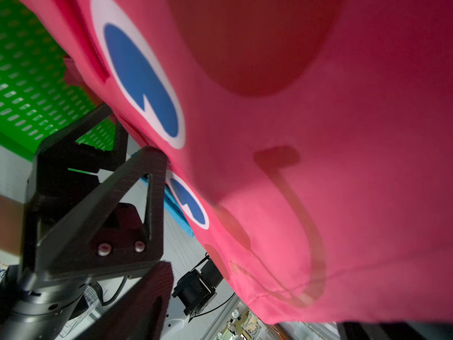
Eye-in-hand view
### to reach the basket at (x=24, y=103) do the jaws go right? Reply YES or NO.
NO

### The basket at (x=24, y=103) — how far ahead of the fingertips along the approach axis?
about 14.3 centimetres

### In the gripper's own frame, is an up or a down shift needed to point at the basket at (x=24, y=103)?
up

